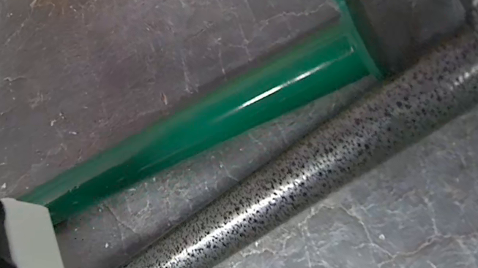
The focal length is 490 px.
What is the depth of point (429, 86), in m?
0.155
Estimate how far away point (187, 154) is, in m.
0.221
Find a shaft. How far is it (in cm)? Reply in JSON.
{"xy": [464, 70], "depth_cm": 15.1}
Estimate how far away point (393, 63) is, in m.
0.189
